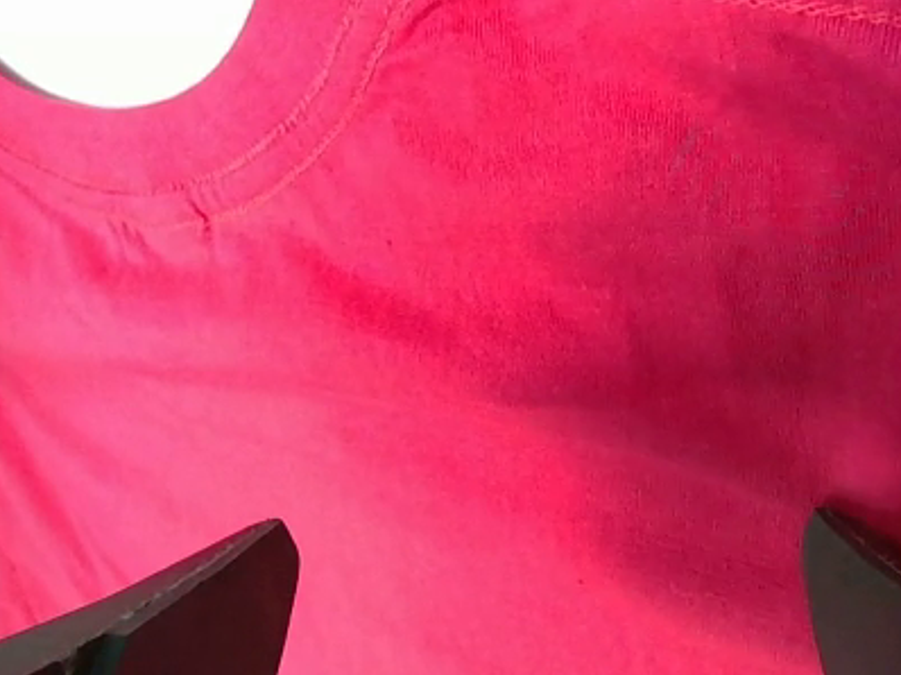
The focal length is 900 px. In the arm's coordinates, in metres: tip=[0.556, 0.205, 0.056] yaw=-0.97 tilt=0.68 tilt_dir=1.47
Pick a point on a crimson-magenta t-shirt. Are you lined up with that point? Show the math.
Crimson-magenta t-shirt: at (585, 236)
Where the gripper would land if lowered straight down: (591, 494)
Gap right in the picture: about 0.002 m
Gap up in the picture: about 0.047 m
Picture right, in the arm's axes = (cos(yaw), sin(yaw)) = (cos(-0.97), sin(-0.97)) = (0.565, -0.825)
Picture up, in the arm's axes = (-sin(yaw), cos(yaw)) = (0.825, 0.565)
Move = gap right * picture right + gap up * picture up = 0.002 * (0.565, -0.825) + 0.047 * (0.825, 0.565) = (0.040, 0.025) m
Target = tip + move = (0.556, 0.205) + (0.040, 0.025) = (0.596, 0.230) m
Distance to move = sqrt(0.040^2 + 0.025^2) = 0.047 m
Lined up (within 0.02 m)? 0.047 >= 0.02, so no
